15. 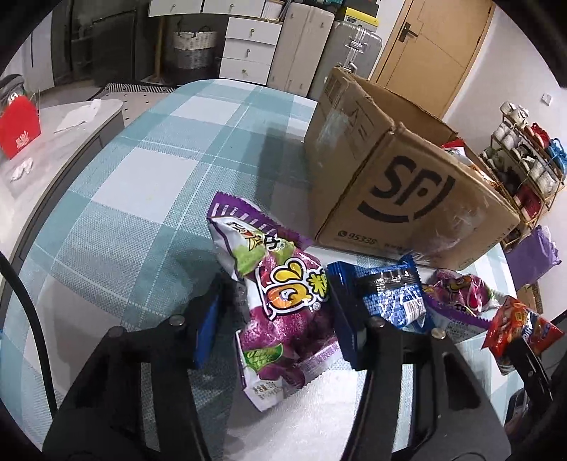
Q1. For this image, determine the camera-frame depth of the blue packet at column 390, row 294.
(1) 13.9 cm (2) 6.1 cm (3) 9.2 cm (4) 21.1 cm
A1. 1

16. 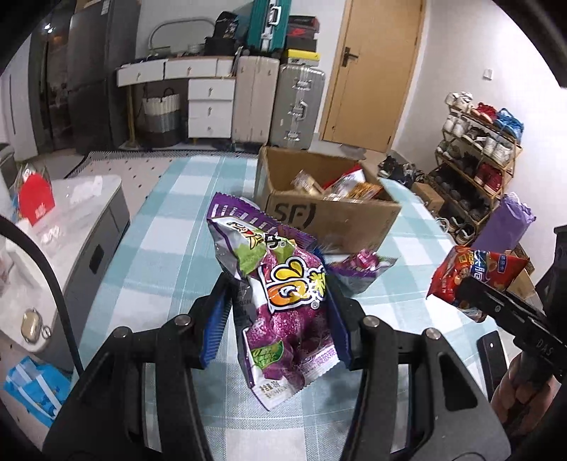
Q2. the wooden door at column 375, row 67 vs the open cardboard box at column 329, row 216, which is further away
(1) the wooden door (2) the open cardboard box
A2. 1

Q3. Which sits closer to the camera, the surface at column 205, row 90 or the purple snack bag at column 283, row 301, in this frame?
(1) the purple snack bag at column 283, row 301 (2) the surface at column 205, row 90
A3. 1

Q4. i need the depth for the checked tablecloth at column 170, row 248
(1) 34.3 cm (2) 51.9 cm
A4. 1

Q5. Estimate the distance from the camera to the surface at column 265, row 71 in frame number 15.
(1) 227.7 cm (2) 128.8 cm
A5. 2

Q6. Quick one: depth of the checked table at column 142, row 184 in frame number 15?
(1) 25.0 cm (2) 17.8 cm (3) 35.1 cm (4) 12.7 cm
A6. 2

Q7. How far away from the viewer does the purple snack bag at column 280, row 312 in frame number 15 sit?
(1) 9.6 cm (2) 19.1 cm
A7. 1

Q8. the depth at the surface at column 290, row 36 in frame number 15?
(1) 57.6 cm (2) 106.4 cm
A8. 2

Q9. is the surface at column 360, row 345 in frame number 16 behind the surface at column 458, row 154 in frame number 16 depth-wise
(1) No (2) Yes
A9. 1

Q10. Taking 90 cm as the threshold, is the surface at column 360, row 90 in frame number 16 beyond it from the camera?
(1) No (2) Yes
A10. 2

